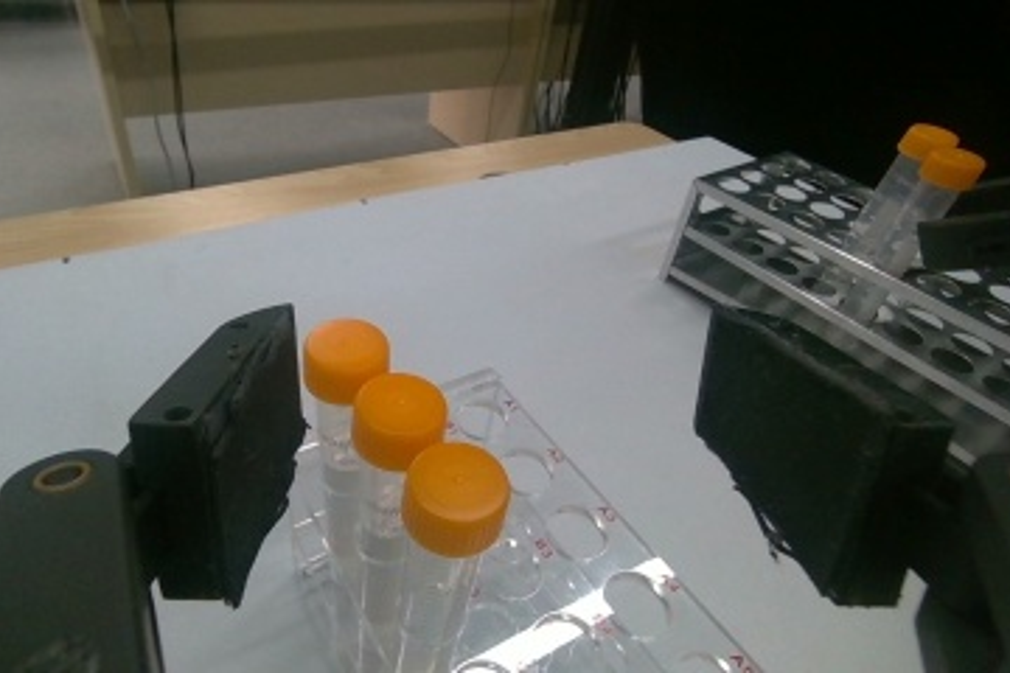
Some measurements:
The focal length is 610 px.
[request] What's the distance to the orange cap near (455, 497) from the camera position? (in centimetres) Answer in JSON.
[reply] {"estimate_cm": 11.6}
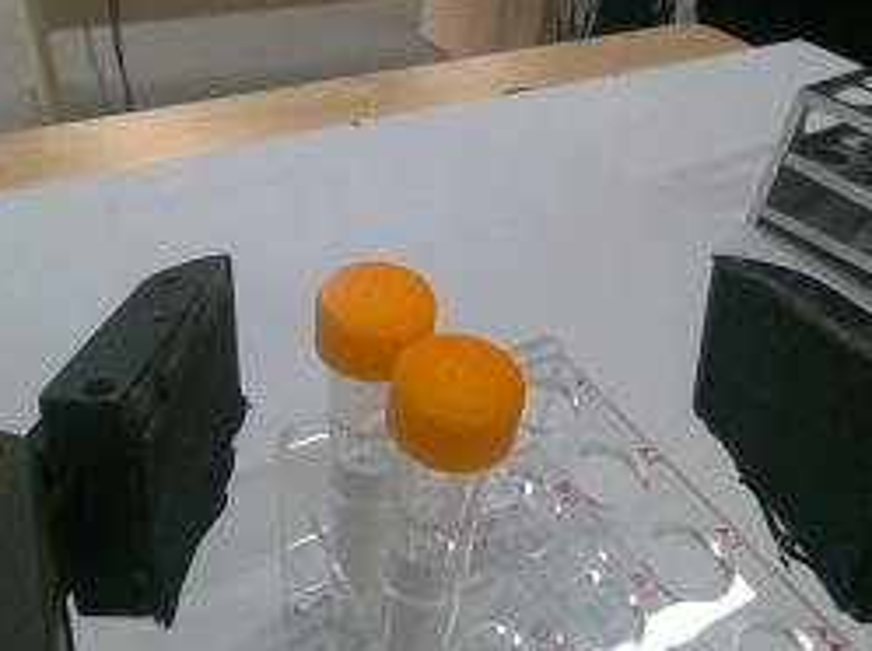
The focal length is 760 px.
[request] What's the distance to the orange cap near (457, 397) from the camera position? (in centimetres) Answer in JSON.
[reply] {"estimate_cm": 11.4}
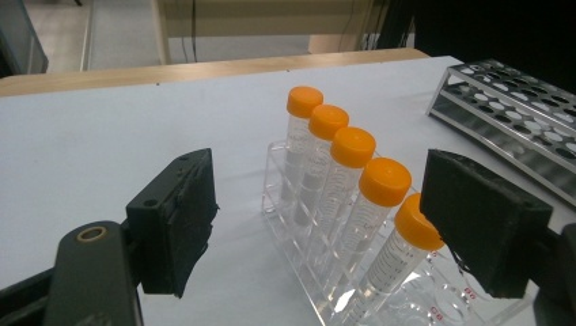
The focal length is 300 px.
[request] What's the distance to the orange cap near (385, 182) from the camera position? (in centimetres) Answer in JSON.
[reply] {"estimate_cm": 12.2}
